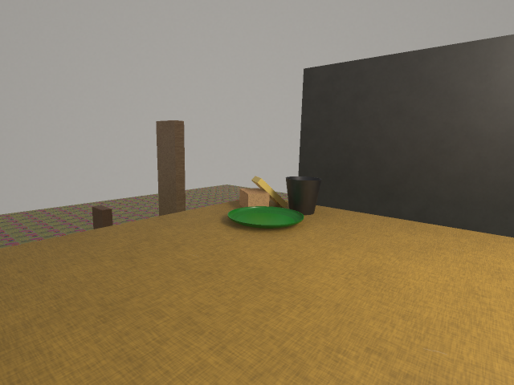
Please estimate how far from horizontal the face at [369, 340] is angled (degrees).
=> around 0°
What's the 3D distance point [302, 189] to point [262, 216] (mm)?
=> around 115mm
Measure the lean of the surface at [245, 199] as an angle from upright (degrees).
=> around 0°
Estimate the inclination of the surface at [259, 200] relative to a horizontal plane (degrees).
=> around 90°
